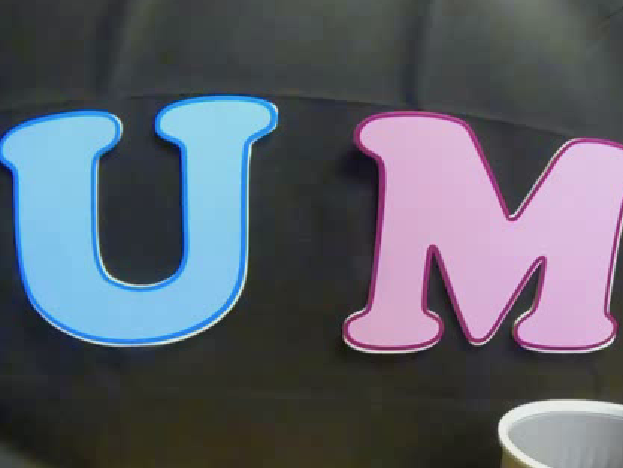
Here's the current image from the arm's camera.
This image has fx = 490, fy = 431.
### Range to the surface at (239, 0)?
52.6 cm

### What's the camera's distance to the surface at (499, 17)?
51.0 cm

### how far away is the surface at (410, 229) from the camera in this shot
52.1 cm

### does the camera sit more than 130 cm from the surface at (411, 290)
No

### what is distance of the surface at (608, 115) to the camera
50.6 cm

### What is the depth value of the surface at (286, 0)?
52.4 cm

### depth from camera for the surface at (257, 242)
53.4 cm

